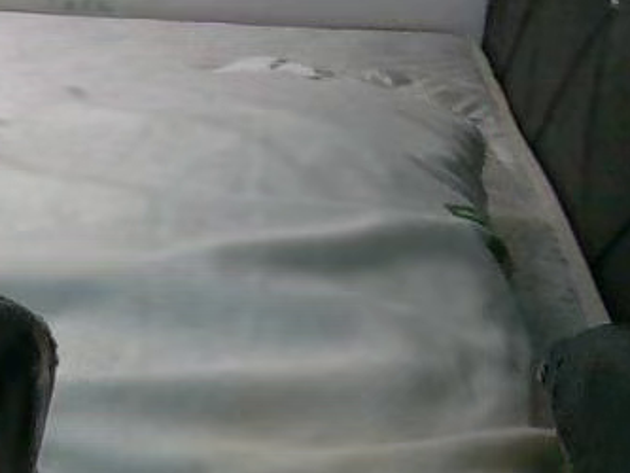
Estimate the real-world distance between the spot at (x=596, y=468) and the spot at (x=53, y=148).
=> Approximately 31.5 centimeters
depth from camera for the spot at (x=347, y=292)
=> Approximately 26.2 centimeters
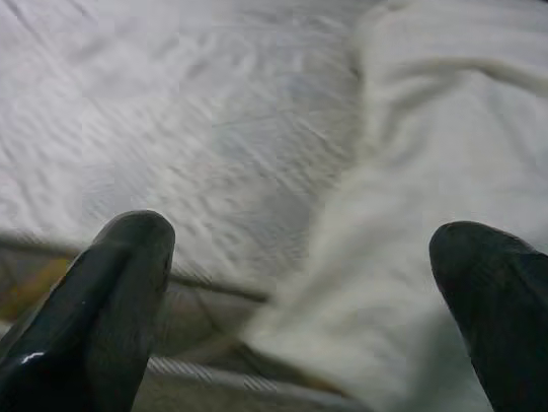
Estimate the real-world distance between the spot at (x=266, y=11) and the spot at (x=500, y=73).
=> Approximately 73.2 centimeters
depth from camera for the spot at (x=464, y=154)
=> Approximately 21.9 centimeters
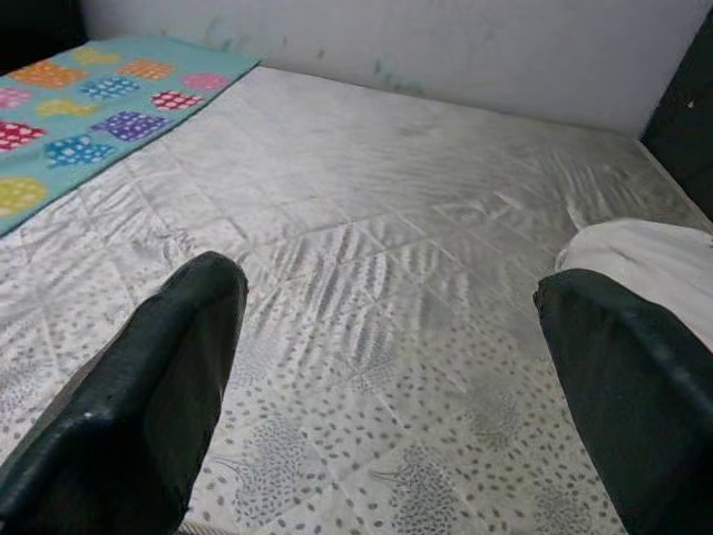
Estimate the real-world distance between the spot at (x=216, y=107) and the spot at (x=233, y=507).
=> Approximately 102.1 centimeters
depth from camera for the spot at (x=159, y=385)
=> Approximately 6.0 centimeters
